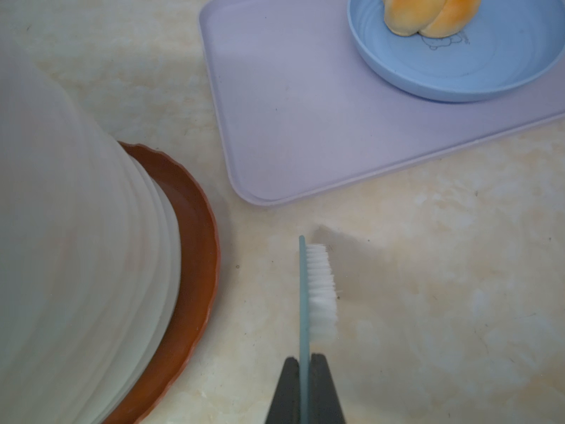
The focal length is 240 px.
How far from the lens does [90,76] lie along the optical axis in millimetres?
281

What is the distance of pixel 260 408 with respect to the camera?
148mm

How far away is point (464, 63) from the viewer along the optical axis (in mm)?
215

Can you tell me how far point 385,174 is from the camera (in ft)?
0.630

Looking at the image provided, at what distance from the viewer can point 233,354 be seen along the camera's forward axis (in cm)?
16.2

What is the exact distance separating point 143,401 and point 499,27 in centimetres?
40.9

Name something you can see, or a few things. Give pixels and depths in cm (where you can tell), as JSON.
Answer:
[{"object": "pot", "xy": [56, 238], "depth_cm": 8.7}, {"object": "blue toothbrush", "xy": [304, 293]}, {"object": "brown saucer", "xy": [191, 257], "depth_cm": 18.2}]

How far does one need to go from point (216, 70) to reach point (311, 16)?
0.394ft

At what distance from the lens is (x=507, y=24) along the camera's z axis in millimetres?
220

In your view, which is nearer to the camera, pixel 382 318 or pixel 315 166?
pixel 382 318

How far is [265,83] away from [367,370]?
0.803 feet

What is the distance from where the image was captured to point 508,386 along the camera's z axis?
132 millimetres

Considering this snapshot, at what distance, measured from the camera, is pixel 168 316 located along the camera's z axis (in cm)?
14.5

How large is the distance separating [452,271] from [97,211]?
0.210 m

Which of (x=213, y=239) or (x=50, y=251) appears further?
(x=213, y=239)

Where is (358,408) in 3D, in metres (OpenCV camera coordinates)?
(0.048, 0.114, 0.140)

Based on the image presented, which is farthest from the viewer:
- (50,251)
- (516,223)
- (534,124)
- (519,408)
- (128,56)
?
(128,56)

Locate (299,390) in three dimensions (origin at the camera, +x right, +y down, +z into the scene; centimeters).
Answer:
(0.6, 5.2, 7.2)
